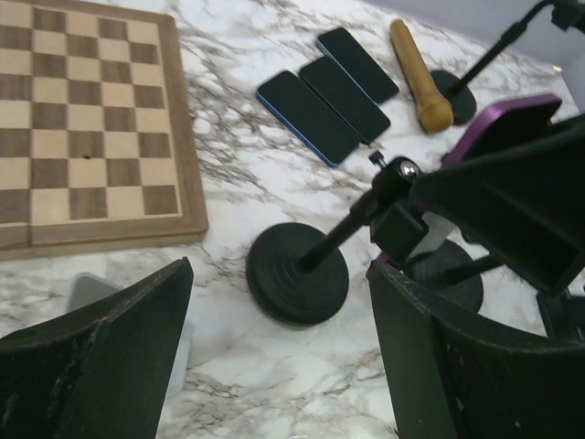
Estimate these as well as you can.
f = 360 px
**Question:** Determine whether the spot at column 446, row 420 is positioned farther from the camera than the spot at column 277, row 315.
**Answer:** No.

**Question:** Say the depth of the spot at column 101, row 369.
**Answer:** Maybe 8.1 cm.

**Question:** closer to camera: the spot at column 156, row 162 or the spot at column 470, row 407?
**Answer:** The spot at column 470, row 407, by the look of it.

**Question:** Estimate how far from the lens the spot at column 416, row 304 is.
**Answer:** Approximately 9.5 cm.

